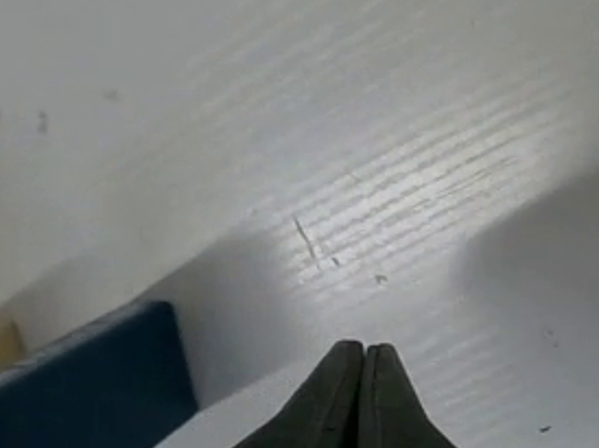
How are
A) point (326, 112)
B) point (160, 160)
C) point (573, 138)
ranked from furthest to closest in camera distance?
point (160, 160), point (326, 112), point (573, 138)

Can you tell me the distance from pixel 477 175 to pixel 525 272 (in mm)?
22

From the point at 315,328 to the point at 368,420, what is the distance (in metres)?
0.089

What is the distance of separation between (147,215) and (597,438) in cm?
11.2

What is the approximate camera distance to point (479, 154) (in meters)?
0.167

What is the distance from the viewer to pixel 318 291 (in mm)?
190

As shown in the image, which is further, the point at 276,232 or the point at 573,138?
the point at 276,232

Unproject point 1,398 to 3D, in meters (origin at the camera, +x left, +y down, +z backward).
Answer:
(0.053, 0.032, -0.160)

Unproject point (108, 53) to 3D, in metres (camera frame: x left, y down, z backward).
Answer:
(0.042, -0.038, -0.199)

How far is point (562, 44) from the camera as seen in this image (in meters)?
0.156

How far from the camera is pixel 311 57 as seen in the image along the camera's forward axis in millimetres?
178

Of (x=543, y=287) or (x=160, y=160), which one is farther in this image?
(x=160, y=160)

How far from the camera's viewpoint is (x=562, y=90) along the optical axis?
158 millimetres

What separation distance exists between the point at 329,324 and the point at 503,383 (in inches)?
1.60

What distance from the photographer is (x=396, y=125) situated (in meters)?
0.174

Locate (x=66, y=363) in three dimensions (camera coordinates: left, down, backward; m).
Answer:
(0.046, 0.028, -0.175)

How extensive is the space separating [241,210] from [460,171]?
0.051 metres

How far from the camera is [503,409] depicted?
17.7cm

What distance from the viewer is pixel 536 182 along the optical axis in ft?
0.537

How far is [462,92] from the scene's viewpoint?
16.6 centimetres

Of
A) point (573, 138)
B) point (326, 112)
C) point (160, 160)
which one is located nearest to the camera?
point (573, 138)

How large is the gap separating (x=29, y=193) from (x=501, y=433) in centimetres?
12.7

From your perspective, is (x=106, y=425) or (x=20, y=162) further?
(x=20, y=162)
